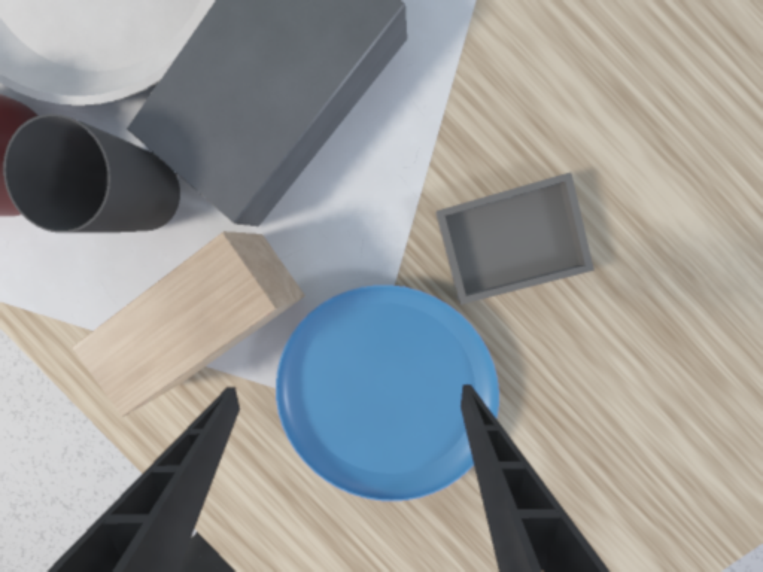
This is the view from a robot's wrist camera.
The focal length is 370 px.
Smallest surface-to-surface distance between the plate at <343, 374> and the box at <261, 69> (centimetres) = 6.3 centimeters
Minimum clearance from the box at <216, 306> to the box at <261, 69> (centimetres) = 0.5 centimeters
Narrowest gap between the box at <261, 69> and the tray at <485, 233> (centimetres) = 7.8 centimeters
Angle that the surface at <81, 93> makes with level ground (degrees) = 40°
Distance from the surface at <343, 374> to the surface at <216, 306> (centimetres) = 8.9 centimeters
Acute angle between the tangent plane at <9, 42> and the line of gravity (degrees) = 66°
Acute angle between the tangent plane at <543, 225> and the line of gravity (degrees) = 90°
